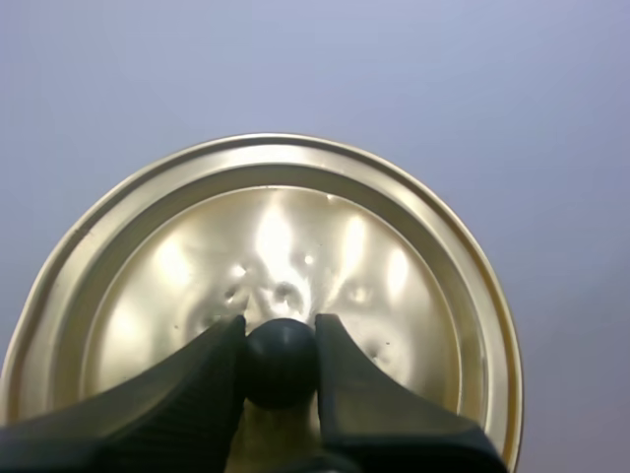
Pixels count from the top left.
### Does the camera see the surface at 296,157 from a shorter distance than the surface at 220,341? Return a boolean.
False

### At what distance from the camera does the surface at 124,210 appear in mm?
147 millimeters.

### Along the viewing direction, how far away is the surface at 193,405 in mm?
81 millimeters.

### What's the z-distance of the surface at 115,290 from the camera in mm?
148 millimeters.

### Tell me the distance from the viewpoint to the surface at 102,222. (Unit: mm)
145 millimeters.

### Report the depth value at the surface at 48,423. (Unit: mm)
61 millimeters.

